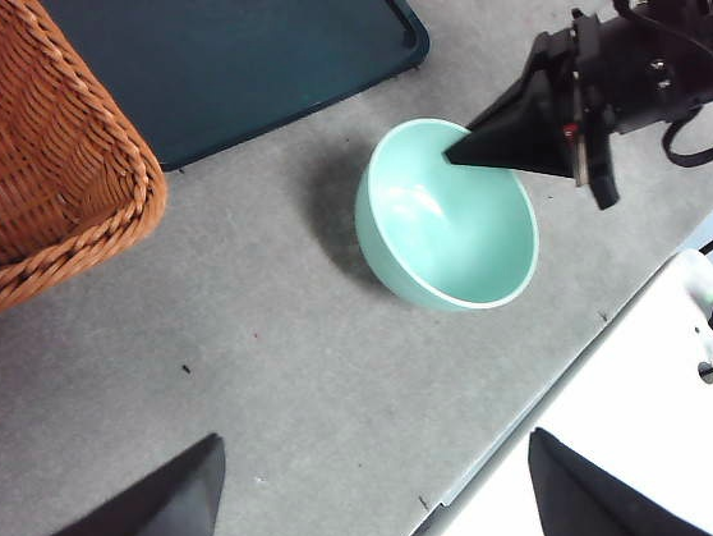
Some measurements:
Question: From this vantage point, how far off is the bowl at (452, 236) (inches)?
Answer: 15.9 inches

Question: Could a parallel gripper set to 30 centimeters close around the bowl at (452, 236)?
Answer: yes

